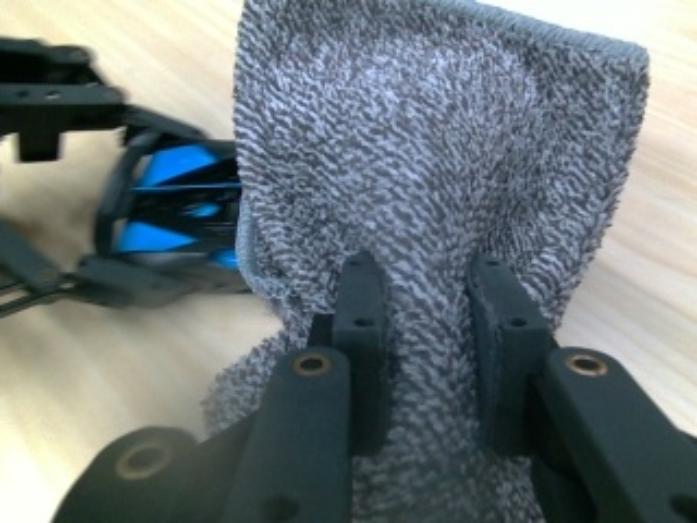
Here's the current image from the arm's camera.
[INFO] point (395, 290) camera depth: 9.4 centimeters
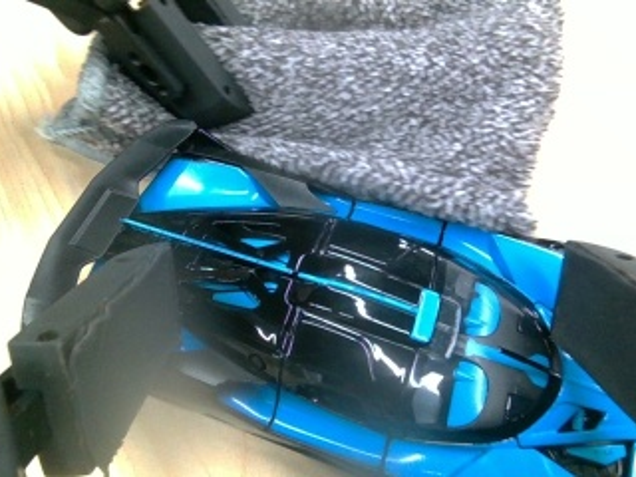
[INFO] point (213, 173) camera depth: 11.6 centimeters
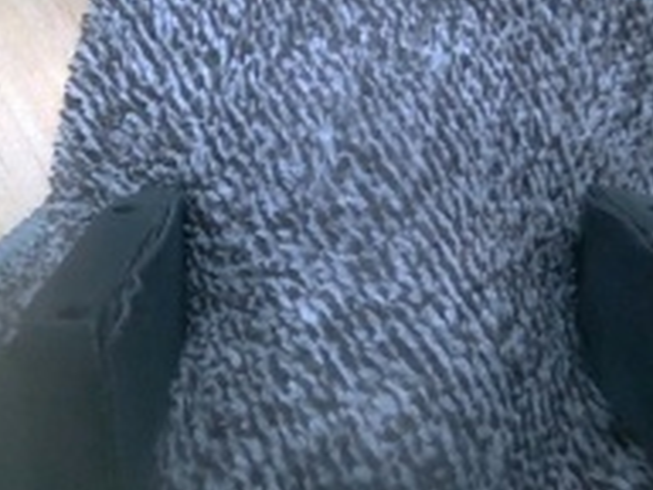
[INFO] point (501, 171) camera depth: 9.6 centimeters
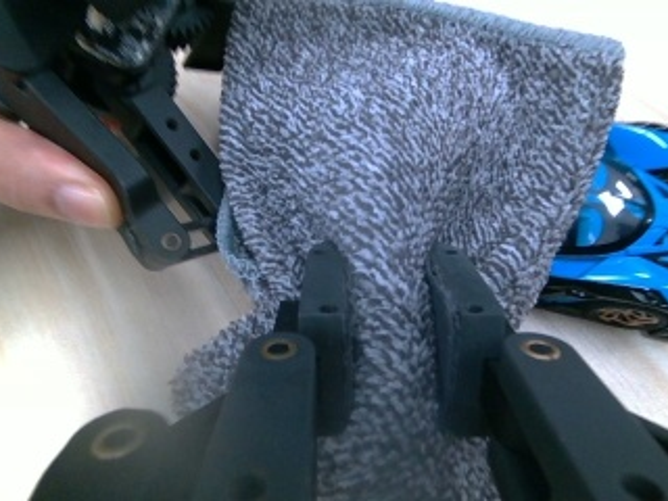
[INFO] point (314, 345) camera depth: 7.1 centimeters
